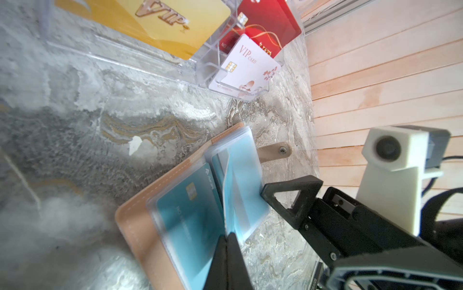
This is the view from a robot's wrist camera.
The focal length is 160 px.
> Need to move the gripper away from the blue-grey credit card near <190, 210> — which way sideways should it go?
right
> How should the blue-grey credit card near <190, 210> be displaced, using the camera's left/right, up/down and forward/back directions, so that it sits where the red credit card near <269, 22> is?
right: 6.7 centimetres / up: 15.3 centimetres / forward: 3.2 centimetres
